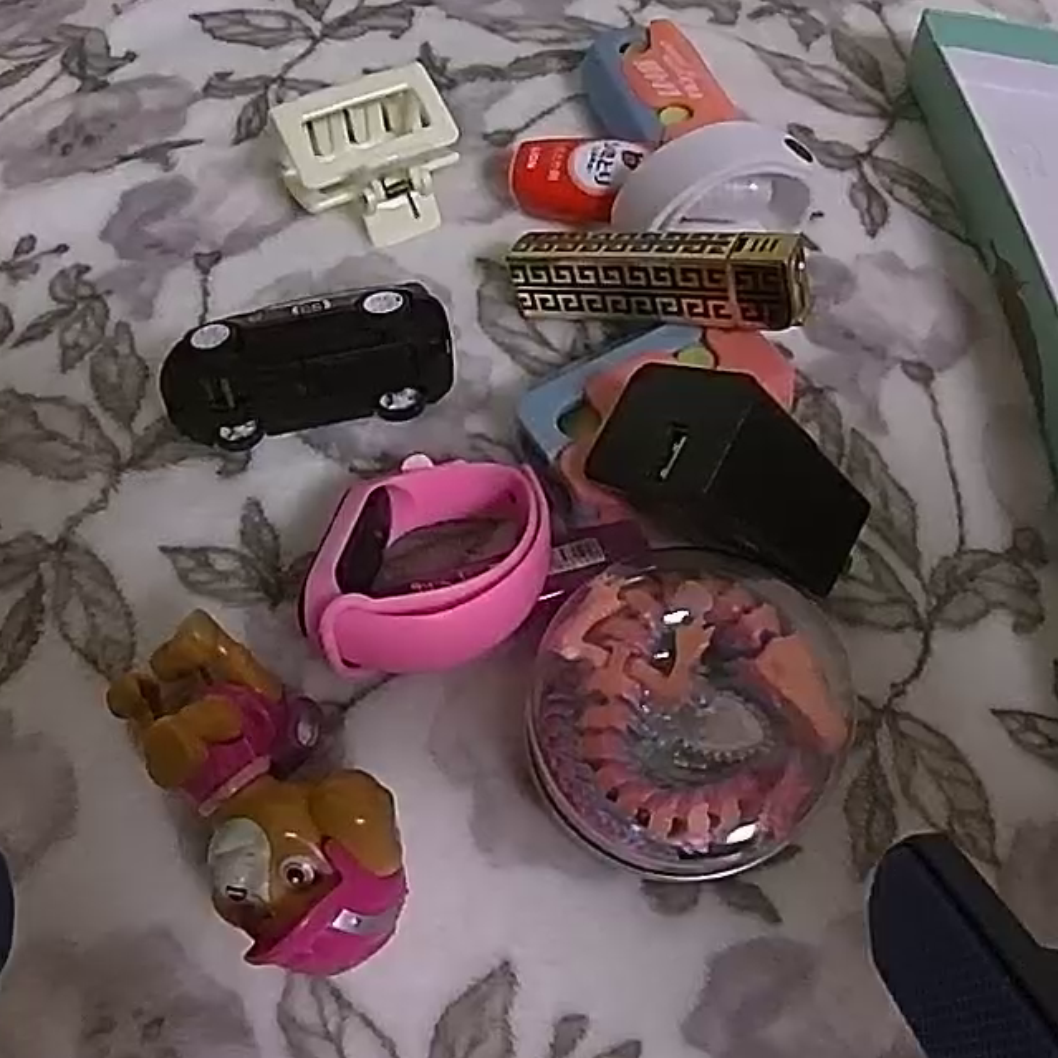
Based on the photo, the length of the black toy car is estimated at 7.4 cm.
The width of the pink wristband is 4.9 cm.
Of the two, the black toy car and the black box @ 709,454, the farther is the black toy car.
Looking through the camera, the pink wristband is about 20.2 cm away.
